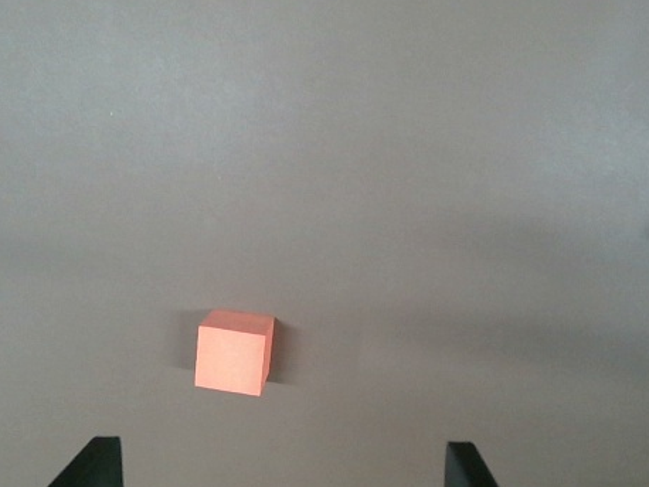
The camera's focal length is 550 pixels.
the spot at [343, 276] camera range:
54 cm
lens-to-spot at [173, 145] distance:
53 cm
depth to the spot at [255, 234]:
54 cm
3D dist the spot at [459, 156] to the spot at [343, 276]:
16 cm
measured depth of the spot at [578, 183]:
52 cm
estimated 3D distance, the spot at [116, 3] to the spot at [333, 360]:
40 cm
